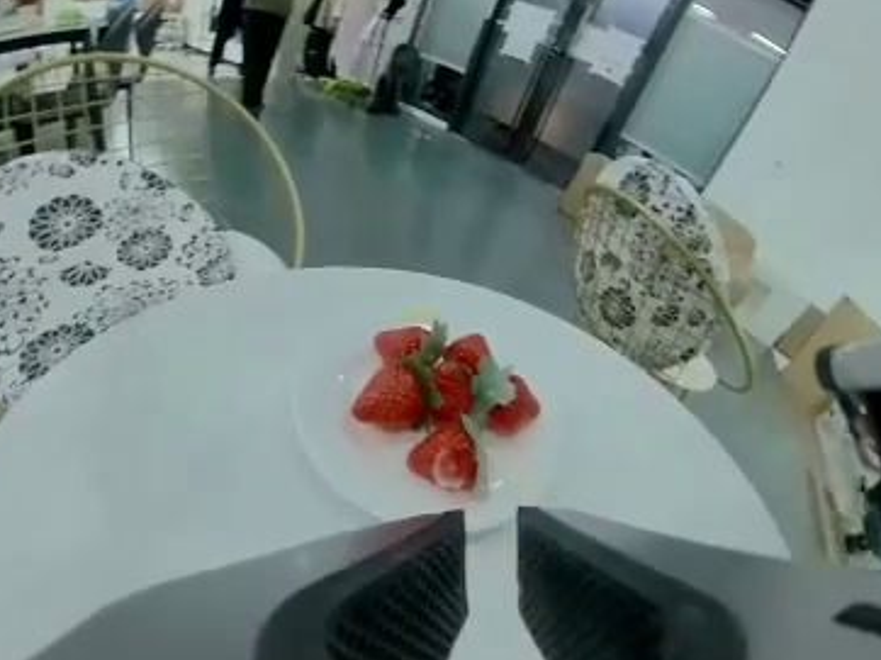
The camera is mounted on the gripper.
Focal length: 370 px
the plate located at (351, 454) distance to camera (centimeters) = 16.4
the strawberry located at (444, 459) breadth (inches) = 1.3
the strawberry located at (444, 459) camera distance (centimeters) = 16.8
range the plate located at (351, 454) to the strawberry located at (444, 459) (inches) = 1.7
